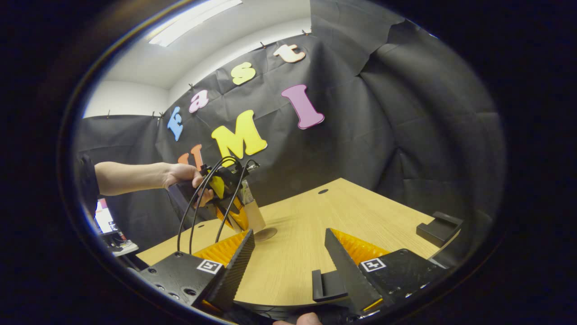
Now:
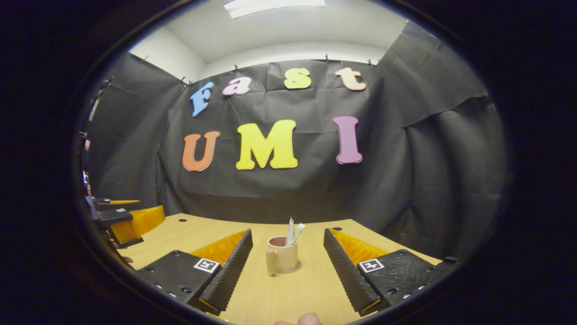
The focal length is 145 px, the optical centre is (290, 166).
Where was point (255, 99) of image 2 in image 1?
[215, 105]
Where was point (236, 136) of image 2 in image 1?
[213, 142]
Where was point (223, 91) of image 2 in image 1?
[189, 110]
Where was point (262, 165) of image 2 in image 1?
[240, 156]
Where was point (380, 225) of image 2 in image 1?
[373, 176]
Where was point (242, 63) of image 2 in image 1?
[195, 79]
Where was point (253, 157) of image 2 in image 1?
[231, 152]
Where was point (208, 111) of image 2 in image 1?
[185, 131]
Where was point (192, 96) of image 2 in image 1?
[168, 125]
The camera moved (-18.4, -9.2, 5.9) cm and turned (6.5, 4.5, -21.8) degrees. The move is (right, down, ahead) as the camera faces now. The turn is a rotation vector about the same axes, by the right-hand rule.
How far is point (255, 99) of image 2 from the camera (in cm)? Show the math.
Same point in image 1: (215, 105)
Lens distortion: too large to triangulate
Depth by eye: about 87.9 cm
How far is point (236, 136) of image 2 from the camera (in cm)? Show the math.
Same point in image 1: (213, 142)
Lens distortion: too large to triangulate
Depth by eye: about 81.9 cm
